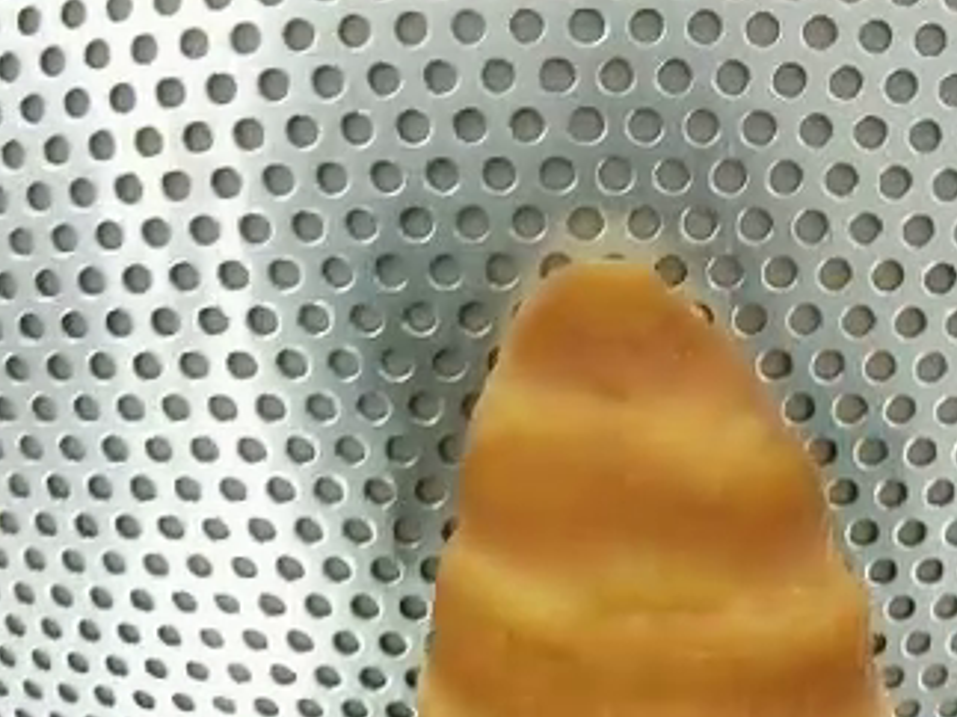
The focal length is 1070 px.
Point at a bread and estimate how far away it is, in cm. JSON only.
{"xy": [650, 709], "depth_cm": 12.7}
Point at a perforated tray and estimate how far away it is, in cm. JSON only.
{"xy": [125, 140], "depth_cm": 14.7}
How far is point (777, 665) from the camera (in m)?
0.13
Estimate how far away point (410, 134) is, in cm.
14.9
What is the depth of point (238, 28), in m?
0.14
